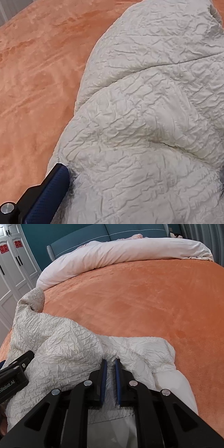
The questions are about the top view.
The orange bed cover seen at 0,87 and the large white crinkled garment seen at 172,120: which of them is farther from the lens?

the orange bed cover

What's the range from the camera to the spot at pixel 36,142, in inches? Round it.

9 in

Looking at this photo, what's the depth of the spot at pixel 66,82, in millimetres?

290 mm

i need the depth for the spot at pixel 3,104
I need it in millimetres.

290 mm

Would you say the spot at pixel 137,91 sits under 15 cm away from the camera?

yes

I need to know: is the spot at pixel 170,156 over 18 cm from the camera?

no

